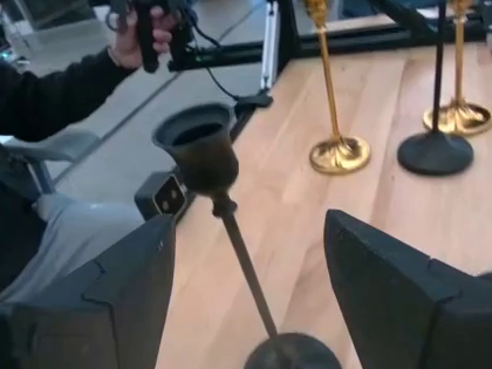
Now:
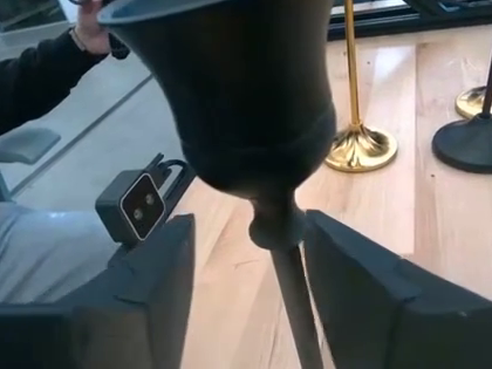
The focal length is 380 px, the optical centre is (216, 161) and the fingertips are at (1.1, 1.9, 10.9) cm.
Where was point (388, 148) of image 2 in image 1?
[361, 154]
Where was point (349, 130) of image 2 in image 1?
[332, 140]
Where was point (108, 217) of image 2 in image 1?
[143, 207]
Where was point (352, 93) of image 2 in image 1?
[331, 109]
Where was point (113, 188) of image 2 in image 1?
[147, 185]
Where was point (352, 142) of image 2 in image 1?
[334, 149]
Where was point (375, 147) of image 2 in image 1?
[351, 153]
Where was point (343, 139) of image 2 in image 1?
[329, 147]
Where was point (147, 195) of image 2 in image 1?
[172, 190]
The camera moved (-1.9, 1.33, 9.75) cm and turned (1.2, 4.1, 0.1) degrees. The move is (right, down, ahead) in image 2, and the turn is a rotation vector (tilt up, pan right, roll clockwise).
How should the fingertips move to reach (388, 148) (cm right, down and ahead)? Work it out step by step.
Match in image 1: (361, 154)
Lens distortion: small
Without the rotation = (361, 154) rotated by (-1.2, -4.1, -0.1) degrees = (331, 162)
Disparity in x = 331 - 388 = -57 px
Pixels from centre = 331 - 216 = 115 px
Depth = (focal length × move right - pixels from centre × move ahead) / disparity = (380 × (-1.9) - 115 × 9.75) / (-57) = (-722 - 1121.25) / (-57) = -1843.25 / (-57) = 32.3 cm
Right of the camera = (x - centre x) × depth / focal length = (388 - 216) × 32.3 / 380 = 14.6 cm
Down from the camera = (y - centre y) × depth / focal length = (148 - 161) × 32.3 / 380 = -1.1 cm
Offset = (right, down, depth) - fingertips = (14.6, -1.1, 32.3) - (1.1, 1.9, 10.9) = (13.5, -3.0, 21.4) cm
Would closing now pinch that exact spot? no
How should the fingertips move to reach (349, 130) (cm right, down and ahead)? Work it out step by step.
Match in image 1: (332, 140)
Lens distortion: small
Without the rotation = (332, 140) rotated by (-1.2, -4.1, -0.1) degrees = (303, 148)
Disparity in x = 303 - 349 = -46 px
Pixels from centre = 303 - 216 = 87 px
Depth = (focal length × move right - pixels from centre × move ahead) / disparity = (380 × (-1.9) - 87 × 9.75) / (-46) = (-722 - 848.25) / (-46) = -1570.25 / (-46) = 34.1 cm
Right of the camera = (x - centre x) × depth / focal length = (349 - 216) × 34.1 / 380 = 11.9 cm
Down from the camera = (y - centre y) × depth / focal length = (130 - 161) × 34.1 / 380 = -2.8 cm
Offset = (right, down, depth) - fingertips = (11.9, -2.8, 34.1) - (1.1, 1.9, 10.9) = (10.8, -4.7, 23.2) cm
Would closing now pinch that exact spot? no
